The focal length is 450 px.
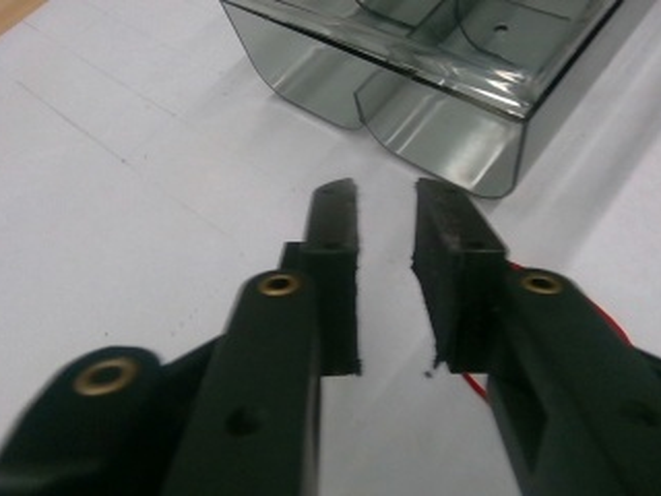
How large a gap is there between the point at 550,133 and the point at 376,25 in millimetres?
98

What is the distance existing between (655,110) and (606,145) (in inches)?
0.93

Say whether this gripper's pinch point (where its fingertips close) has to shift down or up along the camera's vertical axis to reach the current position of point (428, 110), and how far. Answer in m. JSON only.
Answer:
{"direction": "up", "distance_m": 0.036}

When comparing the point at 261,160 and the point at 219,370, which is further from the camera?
the point at 261,160

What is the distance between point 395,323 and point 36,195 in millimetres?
169

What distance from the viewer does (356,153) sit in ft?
0.568

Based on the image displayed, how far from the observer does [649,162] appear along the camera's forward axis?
0.142 m

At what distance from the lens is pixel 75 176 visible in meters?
0.204

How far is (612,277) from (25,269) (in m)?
0.212

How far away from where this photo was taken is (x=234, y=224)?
17.1cm

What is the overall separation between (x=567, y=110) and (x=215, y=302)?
5.51 inches

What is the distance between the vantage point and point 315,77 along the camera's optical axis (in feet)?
0.529

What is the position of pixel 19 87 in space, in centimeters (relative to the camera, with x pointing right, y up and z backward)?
(-16.3, 8.4, -24.7)

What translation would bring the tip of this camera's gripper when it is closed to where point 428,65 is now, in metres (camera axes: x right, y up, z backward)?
(0.014, 0.045, -0.013)

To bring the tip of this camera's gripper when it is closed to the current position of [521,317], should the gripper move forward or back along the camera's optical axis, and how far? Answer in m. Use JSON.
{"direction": "back", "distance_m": 0.037}

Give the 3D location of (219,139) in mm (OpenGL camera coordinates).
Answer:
(-46, 46, -194)

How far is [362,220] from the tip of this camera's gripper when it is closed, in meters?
0.052

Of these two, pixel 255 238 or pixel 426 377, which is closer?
pixel 426 377

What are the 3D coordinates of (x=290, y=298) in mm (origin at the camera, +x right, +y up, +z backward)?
(-6, -8, -73)

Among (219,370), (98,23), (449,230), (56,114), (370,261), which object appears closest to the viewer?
(219,370)

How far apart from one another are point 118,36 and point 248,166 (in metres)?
0.133

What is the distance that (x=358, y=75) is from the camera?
141 mm

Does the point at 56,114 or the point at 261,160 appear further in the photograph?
the point at 56,114

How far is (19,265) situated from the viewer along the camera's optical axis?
0.612 ft

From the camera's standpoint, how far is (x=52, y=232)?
191mm

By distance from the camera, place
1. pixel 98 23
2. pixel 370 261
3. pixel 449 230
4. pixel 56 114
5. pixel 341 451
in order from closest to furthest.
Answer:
pixel 449 230 → pixel 341 451 → pixel 370 261 → pixel 56 114 → pixel 98 23

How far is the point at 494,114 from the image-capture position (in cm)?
11.1
